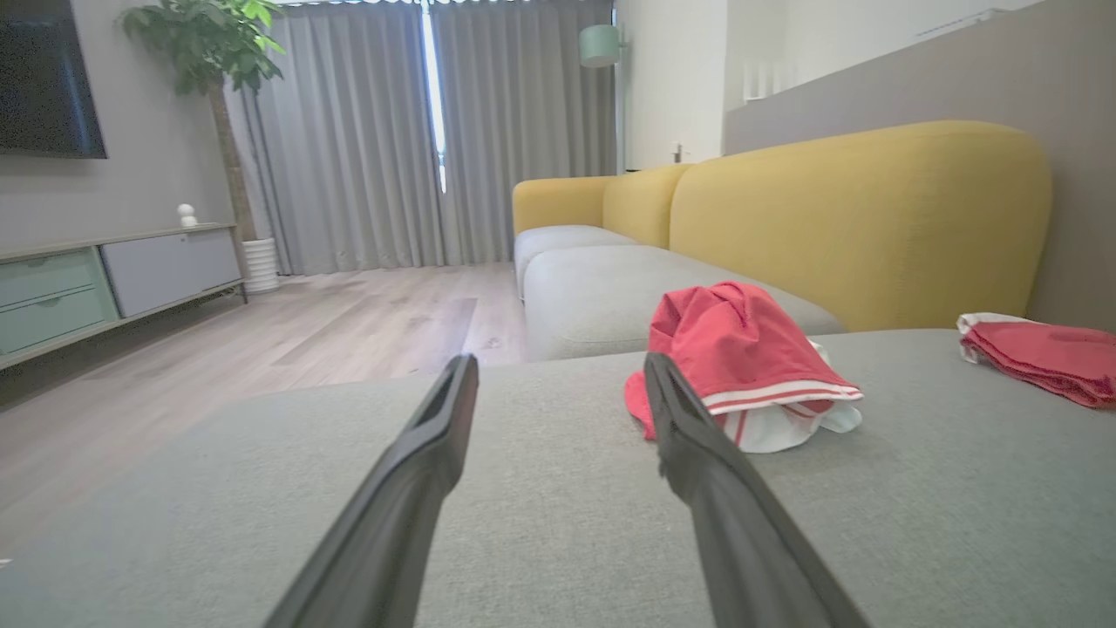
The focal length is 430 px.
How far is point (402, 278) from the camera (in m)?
3.257
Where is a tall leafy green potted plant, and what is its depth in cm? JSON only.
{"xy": [203, 33], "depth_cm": 236.0}
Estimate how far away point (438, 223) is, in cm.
370.7
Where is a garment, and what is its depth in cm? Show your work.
Location: (769, 386)
Opposite edges: (678, 290), (812, 433)
Size in pixels = sqrt((812 - 678)^2 + (433 - 290)^2) = 196 px
Actual size ≈ 15.3 cm
Depth = focal length * actual size / size in pixels = 430 * 15.3 / 196 = 33.6 cm
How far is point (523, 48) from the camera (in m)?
3.396
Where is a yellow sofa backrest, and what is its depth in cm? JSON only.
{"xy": [885, 221], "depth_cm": 73.6}
